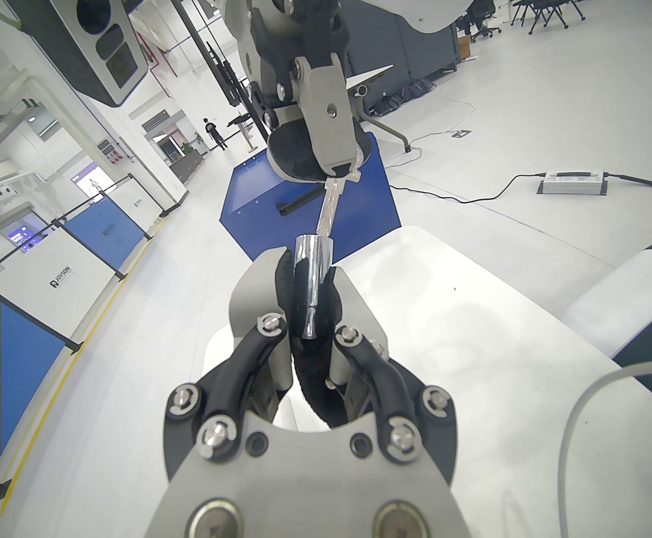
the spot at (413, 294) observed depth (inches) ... 17.4
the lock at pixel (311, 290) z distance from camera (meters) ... 0.112
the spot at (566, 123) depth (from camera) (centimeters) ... 160.1
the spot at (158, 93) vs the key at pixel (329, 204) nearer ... key at pixel (329, 204)
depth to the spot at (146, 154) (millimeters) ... 5211
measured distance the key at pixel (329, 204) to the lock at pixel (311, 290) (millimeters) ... 57
